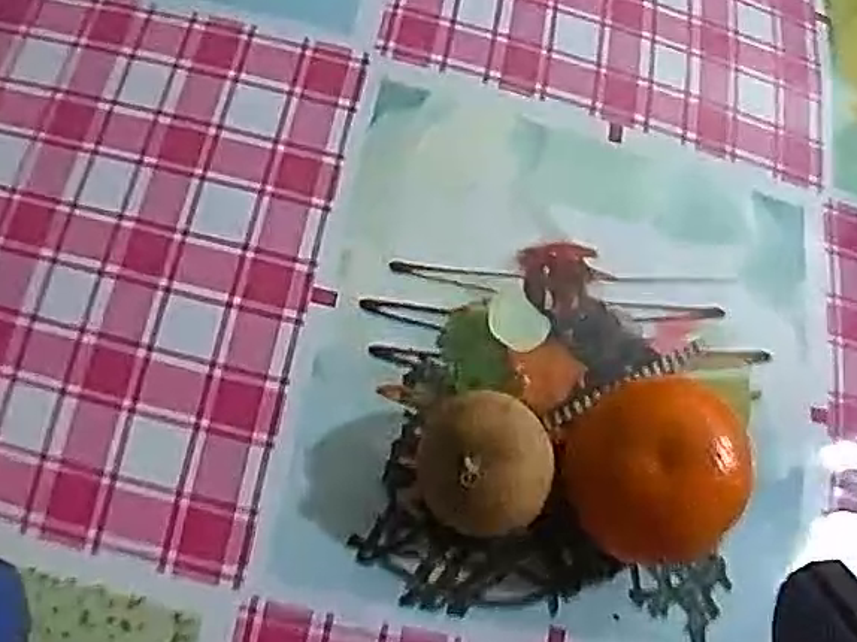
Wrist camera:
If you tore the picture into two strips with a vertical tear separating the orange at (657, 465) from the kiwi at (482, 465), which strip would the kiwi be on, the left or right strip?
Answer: left
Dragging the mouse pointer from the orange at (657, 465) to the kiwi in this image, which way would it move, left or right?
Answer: left
